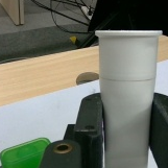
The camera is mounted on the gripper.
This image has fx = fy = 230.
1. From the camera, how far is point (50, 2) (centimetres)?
197.2 cm
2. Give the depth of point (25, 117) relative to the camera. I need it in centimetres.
26.3 cm
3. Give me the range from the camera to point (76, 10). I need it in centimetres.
193.9 cm
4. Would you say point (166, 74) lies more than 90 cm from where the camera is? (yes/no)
no
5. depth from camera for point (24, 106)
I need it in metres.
0.274 m
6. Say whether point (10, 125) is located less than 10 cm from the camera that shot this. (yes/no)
no
